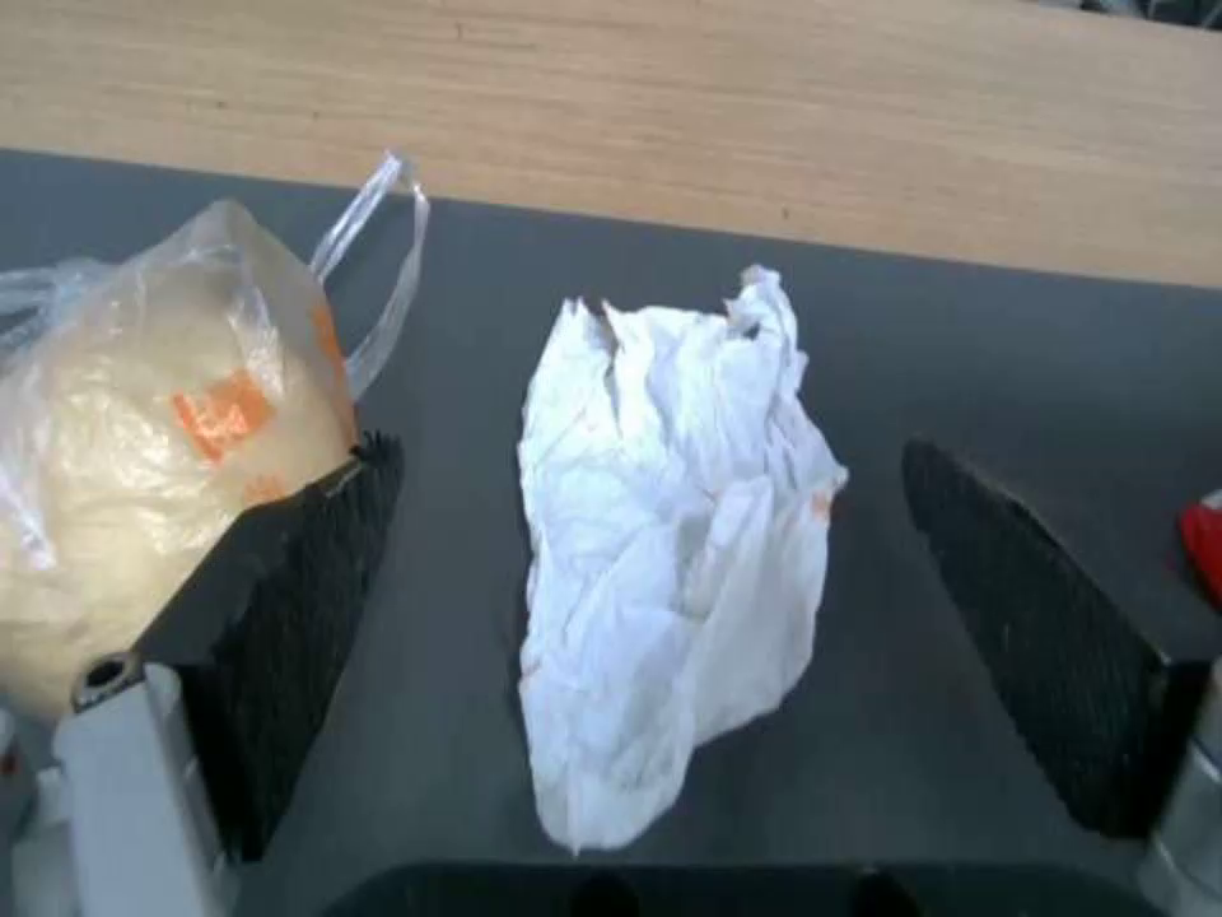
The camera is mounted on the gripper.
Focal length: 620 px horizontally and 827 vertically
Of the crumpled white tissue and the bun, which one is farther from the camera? The crumpled white tissue
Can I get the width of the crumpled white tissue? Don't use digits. Seventy-six millimetres
